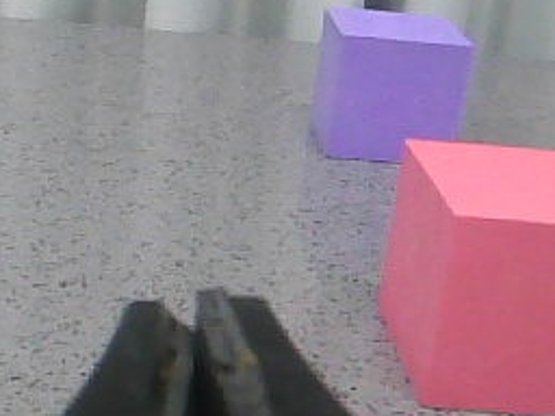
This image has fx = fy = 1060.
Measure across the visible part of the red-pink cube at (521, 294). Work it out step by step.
Actual span ≈ 8.2 cm
Edges: (511, 413), (535, 150)
Apparent span = √((535 − 511)² + (413 − 150)²) = 264 px
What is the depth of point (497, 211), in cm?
28.9
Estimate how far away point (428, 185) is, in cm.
31.2
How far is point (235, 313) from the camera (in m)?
0.12
